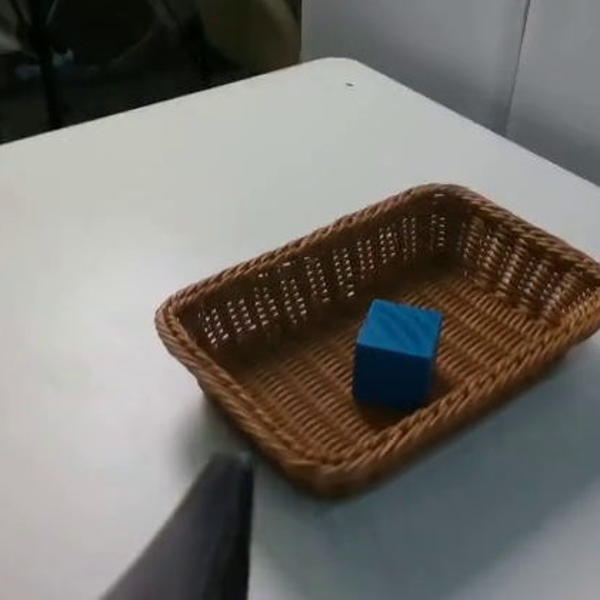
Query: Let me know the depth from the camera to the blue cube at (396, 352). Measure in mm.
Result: Roughly 559 millimeters from the viewpoint.
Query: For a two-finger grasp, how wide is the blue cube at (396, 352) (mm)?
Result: That'd be about 51 millimeters.
